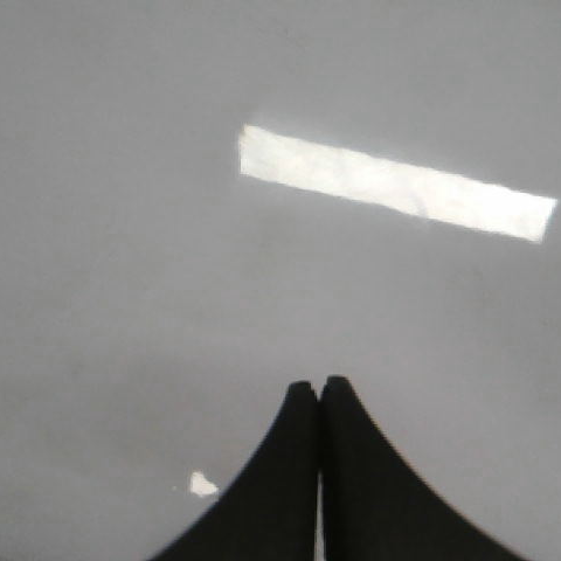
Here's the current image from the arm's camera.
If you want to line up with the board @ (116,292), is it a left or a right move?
left
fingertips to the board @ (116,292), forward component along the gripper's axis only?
0.090 meters
